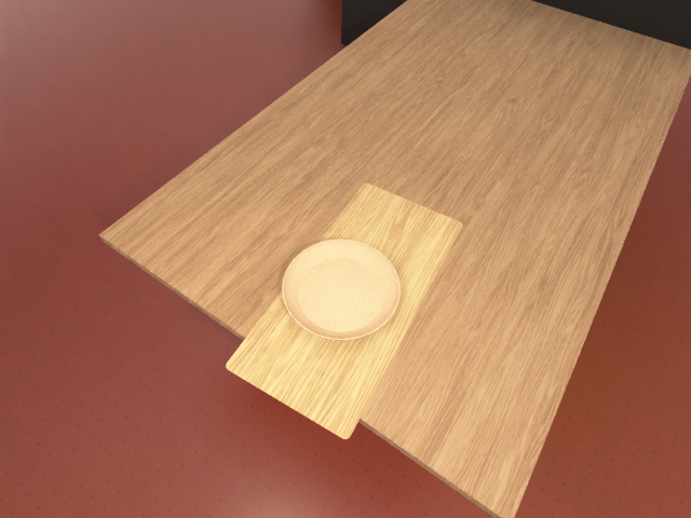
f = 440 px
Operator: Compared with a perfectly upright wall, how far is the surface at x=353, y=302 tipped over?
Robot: 90°
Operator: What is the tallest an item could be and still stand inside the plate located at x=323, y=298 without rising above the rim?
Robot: 29 millimetres
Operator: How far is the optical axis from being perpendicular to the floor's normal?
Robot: 55°
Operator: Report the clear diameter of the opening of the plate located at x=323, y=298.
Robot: 237 millimetres
